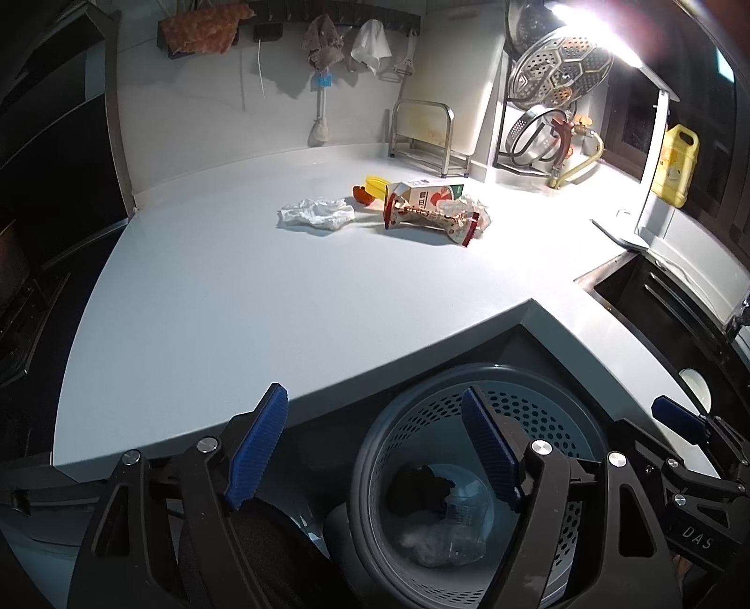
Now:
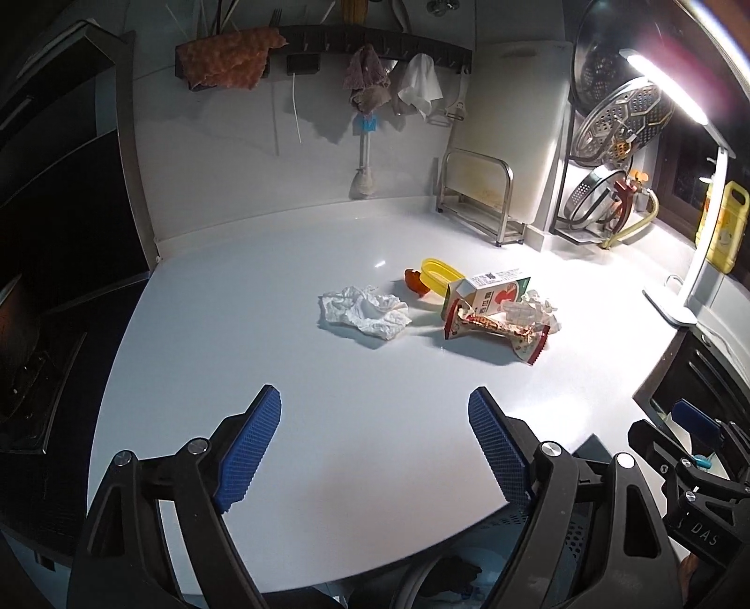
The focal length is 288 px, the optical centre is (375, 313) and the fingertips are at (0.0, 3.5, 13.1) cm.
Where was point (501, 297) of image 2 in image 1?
[436, 198]
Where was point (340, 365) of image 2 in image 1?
[293, 250]
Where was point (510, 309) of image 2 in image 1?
[444, 207]
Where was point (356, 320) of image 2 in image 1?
[308, 217]
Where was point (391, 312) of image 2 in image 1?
[338, 212]
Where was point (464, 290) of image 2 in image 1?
[400, 190]
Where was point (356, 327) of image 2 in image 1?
[309, 222]
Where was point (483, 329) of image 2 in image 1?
[420, 221]
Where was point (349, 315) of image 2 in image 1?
[302, 215]
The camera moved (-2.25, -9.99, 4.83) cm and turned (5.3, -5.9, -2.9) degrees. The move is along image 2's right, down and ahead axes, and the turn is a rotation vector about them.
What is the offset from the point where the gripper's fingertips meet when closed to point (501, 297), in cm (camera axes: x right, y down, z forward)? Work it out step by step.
Same point in image 1: (436, 198)
Lens distortion: too large to triangulate
Depth by eye ~ 32.8 cm
Right of the camera ~ 15.4 cm
Down from the camera ~ -2.0 cm
From the fingertips = (right, down, depth) - fingertips = (15.4, -2.0, 32.8) - (0.0, 3.5, 13.1) = (15.4, -5.5, 19.7) cm
Between the fingers? no
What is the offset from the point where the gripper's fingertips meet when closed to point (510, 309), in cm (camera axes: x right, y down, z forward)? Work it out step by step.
Same point in image 1: (444, 207)
Lens distortion: too large to triangulate
Depth by eye ~ 31.2 cm
Right of the camera ~ 15.9 cm
Down from the camera ~ -0.5 cm
From the fingertips = (right, down, depth) - fingertips = (15.9, -0.5, 31.2) - (0.0, 3.5, 13.1) = (15.9, -4.0, 18.1) cm
Between the fingers? no
